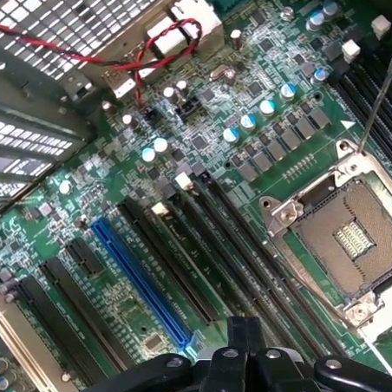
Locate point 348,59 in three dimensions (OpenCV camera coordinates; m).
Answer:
(0.084, -0.075, 0.182)

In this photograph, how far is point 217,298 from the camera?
205 mm

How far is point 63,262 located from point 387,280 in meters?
0.199

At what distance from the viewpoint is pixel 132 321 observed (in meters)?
0.215

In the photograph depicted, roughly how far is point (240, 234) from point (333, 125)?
0.278 ft

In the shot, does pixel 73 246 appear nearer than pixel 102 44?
No

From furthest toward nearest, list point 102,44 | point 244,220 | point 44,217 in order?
point 44,217, point 244,220, point 102,44

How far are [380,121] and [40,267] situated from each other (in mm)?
221

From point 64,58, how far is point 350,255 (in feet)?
0.612

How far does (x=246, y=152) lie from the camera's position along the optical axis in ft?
0.668

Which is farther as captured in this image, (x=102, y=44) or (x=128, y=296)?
(x=128, y=296)

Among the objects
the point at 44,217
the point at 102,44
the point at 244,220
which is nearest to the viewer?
the point at 102,44

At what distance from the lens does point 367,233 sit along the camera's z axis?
193 millimetres

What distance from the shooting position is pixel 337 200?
0.195 meters

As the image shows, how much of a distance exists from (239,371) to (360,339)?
0.473ft

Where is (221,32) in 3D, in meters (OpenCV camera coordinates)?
(0.014, -0.089, 0.186)

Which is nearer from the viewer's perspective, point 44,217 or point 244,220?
point 244,220

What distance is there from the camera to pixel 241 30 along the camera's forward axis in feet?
0.668

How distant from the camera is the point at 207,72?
8.13 inches

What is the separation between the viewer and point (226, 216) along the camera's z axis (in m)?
0.204

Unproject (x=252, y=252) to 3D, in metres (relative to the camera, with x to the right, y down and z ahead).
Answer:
(0.034, 0.034, 0.203)

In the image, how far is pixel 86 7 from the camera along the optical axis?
0.148m

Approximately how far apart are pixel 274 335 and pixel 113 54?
18.5 centimetres
